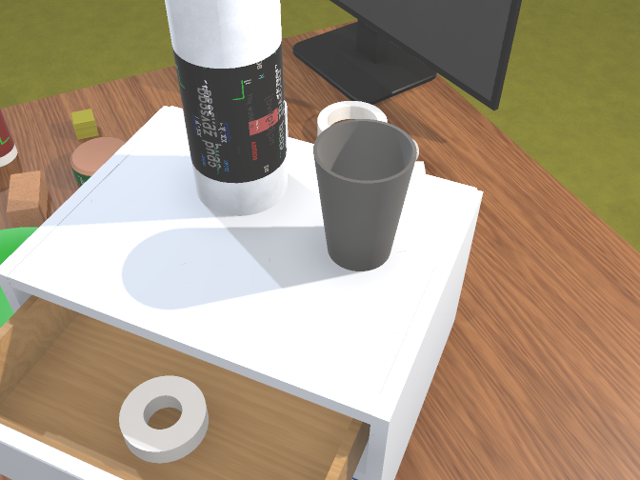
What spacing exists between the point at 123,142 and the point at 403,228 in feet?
1.697

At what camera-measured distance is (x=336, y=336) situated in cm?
54.5

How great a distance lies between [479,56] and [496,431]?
50.7cm

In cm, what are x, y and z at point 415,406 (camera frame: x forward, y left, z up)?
(65.6, -9.0, -15.7)

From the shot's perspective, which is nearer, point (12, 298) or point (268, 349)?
point (268, 349)

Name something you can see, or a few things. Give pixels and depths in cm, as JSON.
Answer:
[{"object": "box", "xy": [27, 200], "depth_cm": 89.7}, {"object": "cup", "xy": [359, 203], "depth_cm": 52.5}]

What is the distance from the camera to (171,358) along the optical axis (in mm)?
638

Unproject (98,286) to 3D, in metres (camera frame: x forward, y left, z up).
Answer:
(0.582, 0.185, -0.039)

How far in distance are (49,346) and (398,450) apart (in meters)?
0.335

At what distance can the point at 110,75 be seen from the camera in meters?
2.627

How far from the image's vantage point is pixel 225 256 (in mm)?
605

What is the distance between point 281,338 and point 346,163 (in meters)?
0.156

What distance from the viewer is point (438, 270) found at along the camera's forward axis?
593mm

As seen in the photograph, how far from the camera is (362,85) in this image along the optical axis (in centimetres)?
113.3

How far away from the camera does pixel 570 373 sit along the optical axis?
2.481 feet

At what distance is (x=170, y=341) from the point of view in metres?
0.547

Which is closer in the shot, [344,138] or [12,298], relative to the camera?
[344,138]
